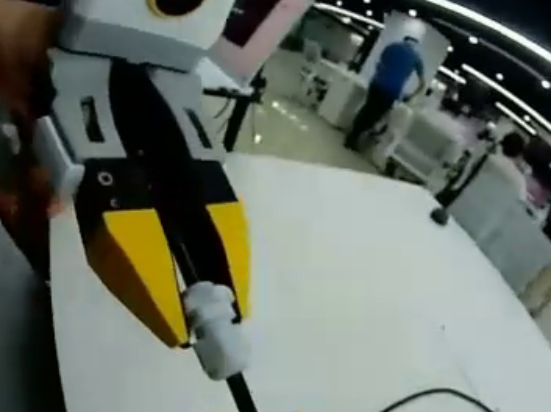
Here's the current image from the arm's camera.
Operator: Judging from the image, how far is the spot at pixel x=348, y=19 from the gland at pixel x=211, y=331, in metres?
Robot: Straight line: 6.808 metres.
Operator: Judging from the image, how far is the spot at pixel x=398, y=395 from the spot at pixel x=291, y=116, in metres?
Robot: Straight line: 3.810 metres.
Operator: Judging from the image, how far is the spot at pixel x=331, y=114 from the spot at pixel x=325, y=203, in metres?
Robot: Straight line: 3.694 metres.
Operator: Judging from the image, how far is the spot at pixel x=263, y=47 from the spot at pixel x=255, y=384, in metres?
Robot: Straight line: 0.584 metres.
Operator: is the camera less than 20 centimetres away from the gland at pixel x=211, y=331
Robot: Yep.
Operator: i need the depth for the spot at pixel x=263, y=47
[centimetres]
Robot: About 60.5 centimetres.
